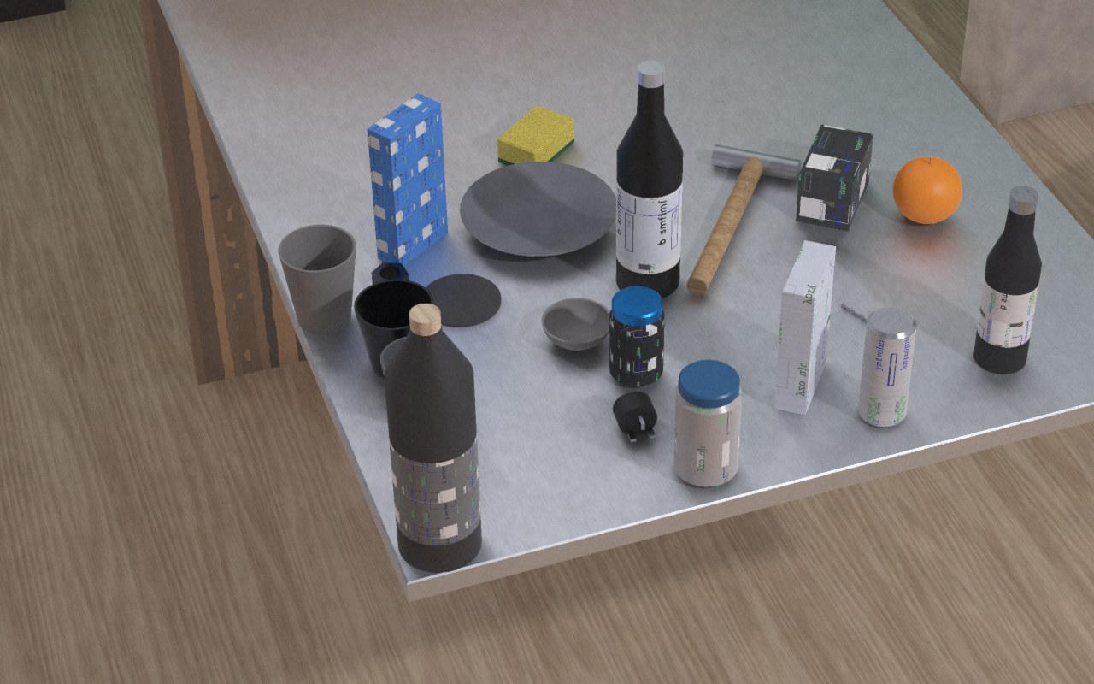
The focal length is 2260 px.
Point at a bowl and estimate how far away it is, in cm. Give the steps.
Position in the image: (576, 323)
Edges: (542, 324), (608, 324)
Size in the image = 608 − 542 = 66 px
True size ≈ 7.7 cm
Distance = focal length × true size / size in the image = 2260 × 7.7 / 66 = 263.7 cm
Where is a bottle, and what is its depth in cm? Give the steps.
Position in the image: (1009, 289)
Edges: (985, 275), (1039, 284)
Size in the image = √((1039 − 985)² + (284 − 275)²) = 55 px
True size ≈ 5.9 cm
Distance = focal length × true size / size in the image = 2260 × 5.9 / 55 = 242.4 cm
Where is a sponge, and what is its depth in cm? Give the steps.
Position in the image: (536, 138)
Edges: (506, 165), (565, 115)
Size in the image = √((565 − 506)² + (165 − 115)²) = 77 px
True size ≈ 10.2 cm
Distance = focal length × true size / size in the image = 2260 × 10.2 / 77 = 299.4 cm
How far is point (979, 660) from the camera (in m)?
3.371
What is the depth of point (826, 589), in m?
3.486
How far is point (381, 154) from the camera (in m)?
2.618
